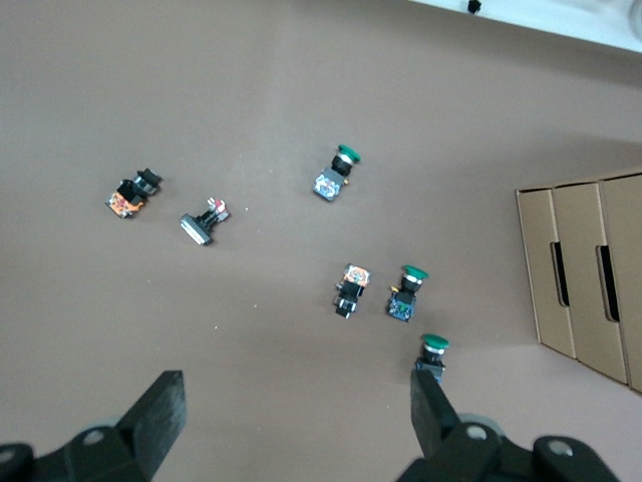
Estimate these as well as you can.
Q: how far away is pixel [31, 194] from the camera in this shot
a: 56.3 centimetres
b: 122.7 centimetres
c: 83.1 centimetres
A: a
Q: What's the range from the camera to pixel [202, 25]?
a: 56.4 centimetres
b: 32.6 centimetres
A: a
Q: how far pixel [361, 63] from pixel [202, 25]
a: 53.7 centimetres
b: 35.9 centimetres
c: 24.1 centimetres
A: c
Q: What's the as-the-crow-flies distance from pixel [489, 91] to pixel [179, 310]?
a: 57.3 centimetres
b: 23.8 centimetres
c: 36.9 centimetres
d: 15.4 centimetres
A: a
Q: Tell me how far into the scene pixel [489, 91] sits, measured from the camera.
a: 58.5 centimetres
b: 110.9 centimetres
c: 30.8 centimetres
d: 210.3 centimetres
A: a
